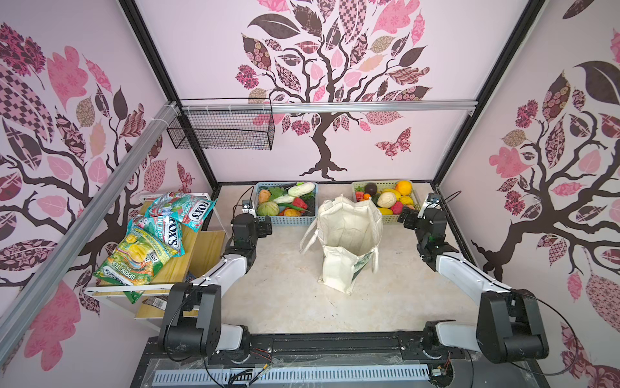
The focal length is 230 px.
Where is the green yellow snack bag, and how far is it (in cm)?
(140, 253), 55.0 cm
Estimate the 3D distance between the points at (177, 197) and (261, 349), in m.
0.536
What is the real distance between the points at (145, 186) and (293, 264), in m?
0.588
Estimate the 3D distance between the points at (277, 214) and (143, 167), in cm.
50.9
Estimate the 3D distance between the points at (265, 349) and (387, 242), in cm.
61.9
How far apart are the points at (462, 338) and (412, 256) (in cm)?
42.7
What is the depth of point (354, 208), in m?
0.870
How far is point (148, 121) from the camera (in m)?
0.787
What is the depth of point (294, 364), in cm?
73.1
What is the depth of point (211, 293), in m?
0.447
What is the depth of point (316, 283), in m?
0.898
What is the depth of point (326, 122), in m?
1.020
